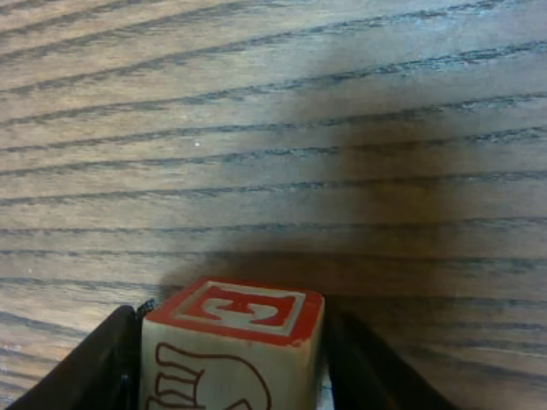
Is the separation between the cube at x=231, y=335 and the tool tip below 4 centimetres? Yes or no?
Yes.
